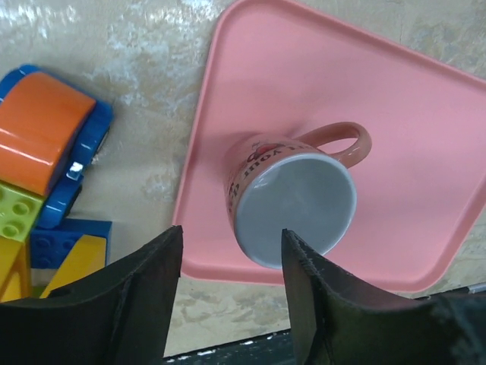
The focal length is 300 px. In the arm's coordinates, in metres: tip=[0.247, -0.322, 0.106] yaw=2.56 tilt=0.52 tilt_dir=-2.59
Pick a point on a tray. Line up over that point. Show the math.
Tray: pixel (291, 70)
Where the gripper would land: (207, 174)
Offset right in the image ≈ 0.063 m
Offset up in the image ≈ 0.076 m
Image right, in the arm's axes = (cos(yaw), sin(yaw)) = (cos(2.56), sin(2.56)) = (-0.836, 0.549)
Image up, in the arm's axes = (-sin(yaw), cos(yaw)) = (-0.549, -0.836)
Move = offset right * image right + offset up * image up = 0.063 * (-0.836, 0.549) + 0.076 * (-0.549, -0.836) = (-0.094, -0.029) m
New position = tip + move = (0.247, -0.322) + (-0.094, -0.029) = (0.153, -0.351) m
Length of the move = sqrt((-0.094)^2 + (-0.029)^2) = 0.098 m
Lined up already (within 0.02 m)? 0.098 >= 0.02, so no
